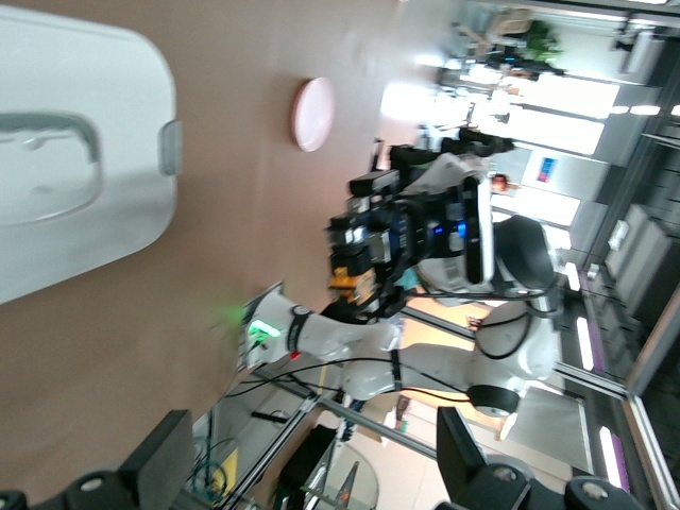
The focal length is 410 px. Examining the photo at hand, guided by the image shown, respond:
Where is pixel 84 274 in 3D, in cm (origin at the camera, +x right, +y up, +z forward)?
(-39.0, -2.3, 61.6)

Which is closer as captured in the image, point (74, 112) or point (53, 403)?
point (74, 112)

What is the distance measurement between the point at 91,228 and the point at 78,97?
0.449ft

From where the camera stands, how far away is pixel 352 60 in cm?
122.2

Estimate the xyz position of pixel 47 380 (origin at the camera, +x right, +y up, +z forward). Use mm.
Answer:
(-446, -183, 614)

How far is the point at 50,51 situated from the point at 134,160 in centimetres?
14.4

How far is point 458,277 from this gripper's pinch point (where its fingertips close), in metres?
0.292

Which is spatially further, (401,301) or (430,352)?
(430,352)

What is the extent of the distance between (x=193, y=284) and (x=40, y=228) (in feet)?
1.558

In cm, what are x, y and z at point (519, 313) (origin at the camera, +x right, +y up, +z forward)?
(33.0, -10.2, 77.2)

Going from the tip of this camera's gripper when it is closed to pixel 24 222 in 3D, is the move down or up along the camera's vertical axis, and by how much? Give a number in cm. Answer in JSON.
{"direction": "up", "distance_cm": 9.7}

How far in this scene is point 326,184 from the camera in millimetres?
1338

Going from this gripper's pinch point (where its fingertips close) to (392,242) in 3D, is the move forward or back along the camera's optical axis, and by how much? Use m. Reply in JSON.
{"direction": "forward", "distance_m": 0.232}

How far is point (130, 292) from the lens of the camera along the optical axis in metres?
0.710

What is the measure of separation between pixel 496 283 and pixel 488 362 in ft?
1.214

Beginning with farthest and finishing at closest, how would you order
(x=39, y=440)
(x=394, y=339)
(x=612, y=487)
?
(x=394, y=339)
(x=39, y=440)
(x=612, y=487)

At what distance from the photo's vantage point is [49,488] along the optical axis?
683mm

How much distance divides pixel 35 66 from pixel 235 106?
48.4 cm

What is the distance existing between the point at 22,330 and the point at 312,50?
84.1 centimetres

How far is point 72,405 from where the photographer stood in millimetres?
671

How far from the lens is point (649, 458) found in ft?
3.650

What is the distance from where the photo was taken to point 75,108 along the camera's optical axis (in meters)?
0.400

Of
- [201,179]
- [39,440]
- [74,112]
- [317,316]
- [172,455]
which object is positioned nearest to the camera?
[172,455]

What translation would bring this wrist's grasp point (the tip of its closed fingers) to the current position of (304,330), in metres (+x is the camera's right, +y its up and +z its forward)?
(-0.094, -0.128, 0.936)

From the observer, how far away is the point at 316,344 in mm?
1084

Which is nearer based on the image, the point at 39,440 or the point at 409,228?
the point at 409,228

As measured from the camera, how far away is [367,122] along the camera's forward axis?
1.499 m
